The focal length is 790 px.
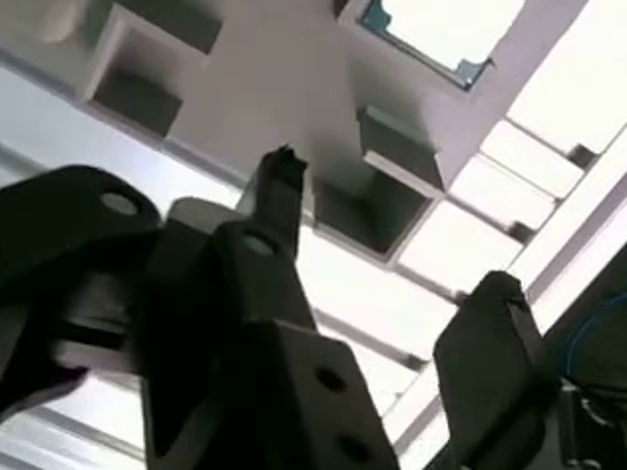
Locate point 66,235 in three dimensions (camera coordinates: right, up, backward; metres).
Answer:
(-0.031, 0.000, -0.101)

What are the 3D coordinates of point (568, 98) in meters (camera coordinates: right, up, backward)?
(0.098, 0.052, -0.309)

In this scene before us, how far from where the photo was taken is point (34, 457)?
1.317 ft

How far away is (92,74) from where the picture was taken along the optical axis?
262 millimetres

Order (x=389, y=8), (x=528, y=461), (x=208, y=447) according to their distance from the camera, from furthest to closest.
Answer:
(x=389, y=8) → (x=528, y=461) → (x=208, y=447)

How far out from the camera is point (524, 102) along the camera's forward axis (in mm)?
310

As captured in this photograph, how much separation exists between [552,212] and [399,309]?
0.260 feet

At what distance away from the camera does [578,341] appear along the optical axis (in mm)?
1362

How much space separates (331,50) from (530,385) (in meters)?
0.192

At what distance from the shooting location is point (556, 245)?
337 millimetres

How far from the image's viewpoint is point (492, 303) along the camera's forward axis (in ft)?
0.509

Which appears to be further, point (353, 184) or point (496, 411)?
point (353, 184)

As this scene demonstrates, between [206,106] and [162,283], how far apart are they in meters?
0.206

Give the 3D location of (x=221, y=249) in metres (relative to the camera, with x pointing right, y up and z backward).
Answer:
(-0.013, -0.002, -0.112)

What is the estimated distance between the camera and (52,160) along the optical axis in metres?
0.324

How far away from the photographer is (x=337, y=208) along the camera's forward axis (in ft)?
1.024

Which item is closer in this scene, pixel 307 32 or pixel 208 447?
pixel 208 447

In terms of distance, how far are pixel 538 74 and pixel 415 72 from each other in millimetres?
49

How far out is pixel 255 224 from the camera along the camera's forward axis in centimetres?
12.3

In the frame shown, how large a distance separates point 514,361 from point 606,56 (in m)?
0.201

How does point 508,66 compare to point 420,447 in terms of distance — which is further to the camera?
point 420,447

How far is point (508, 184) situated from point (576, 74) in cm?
5.0

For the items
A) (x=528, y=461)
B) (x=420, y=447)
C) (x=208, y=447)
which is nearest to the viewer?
(x=208, y=447)
